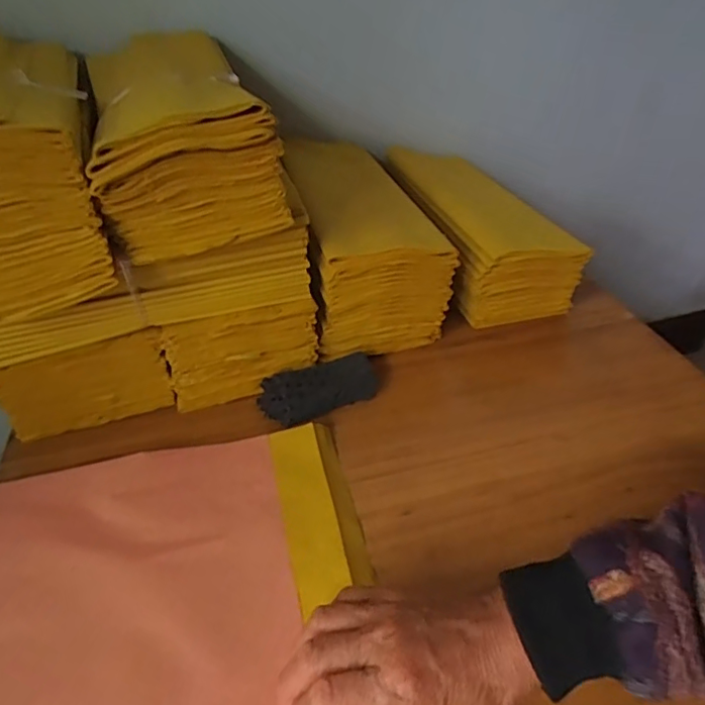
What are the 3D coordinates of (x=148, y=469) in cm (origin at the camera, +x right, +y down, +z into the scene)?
(-16.7, 9.6, 46.2)

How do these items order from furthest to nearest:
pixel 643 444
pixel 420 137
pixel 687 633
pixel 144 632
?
pixel 420 137, pixel 643 444, pixel 144 632, pixel 687 633

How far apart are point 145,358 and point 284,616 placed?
26.5cm

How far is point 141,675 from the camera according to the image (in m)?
0.34

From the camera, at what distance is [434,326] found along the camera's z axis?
0.60m

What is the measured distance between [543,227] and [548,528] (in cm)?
35.1

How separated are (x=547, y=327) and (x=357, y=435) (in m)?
0.27

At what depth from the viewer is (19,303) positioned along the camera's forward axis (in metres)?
0.41

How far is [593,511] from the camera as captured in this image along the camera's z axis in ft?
1.46

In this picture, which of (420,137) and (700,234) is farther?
(700,234)

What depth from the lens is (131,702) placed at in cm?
32.8

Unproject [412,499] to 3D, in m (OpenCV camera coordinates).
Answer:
(0.048, 0.119, 0.453)

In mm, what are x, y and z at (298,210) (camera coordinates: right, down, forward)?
(-48, -125, 496)

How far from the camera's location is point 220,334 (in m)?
0.52

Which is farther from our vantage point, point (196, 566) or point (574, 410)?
point (574, 410)

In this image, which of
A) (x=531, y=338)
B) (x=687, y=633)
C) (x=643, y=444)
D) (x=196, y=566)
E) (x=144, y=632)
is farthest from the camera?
(x=531, y=338)

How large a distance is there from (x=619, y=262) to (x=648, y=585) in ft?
3.42

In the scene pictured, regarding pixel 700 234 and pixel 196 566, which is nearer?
pixel 196 566

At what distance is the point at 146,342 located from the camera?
50.6 centimetres

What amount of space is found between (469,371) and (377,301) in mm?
120

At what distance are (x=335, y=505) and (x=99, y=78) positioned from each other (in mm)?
484

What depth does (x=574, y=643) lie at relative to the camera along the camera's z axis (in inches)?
11.67

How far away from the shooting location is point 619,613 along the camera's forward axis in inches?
10.99
